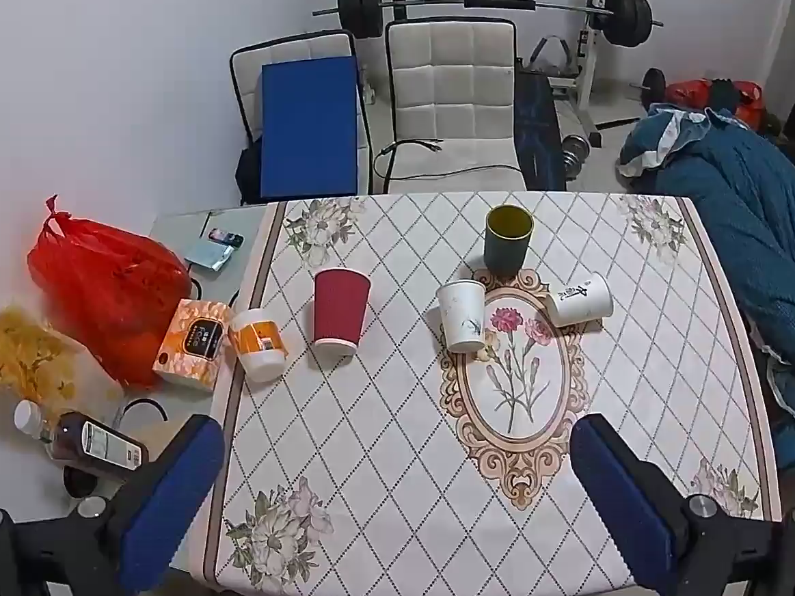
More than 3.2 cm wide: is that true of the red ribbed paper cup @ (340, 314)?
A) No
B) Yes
B
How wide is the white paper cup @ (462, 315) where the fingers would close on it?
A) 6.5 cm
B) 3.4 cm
A
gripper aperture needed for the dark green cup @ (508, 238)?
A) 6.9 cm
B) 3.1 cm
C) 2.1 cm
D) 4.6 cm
A
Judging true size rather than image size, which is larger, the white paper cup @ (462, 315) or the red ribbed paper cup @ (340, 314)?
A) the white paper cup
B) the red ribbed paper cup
B
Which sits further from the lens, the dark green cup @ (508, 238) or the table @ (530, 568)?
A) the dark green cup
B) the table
A
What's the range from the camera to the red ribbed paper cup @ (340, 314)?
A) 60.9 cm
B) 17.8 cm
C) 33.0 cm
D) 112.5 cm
A
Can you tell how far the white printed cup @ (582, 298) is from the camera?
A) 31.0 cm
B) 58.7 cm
B
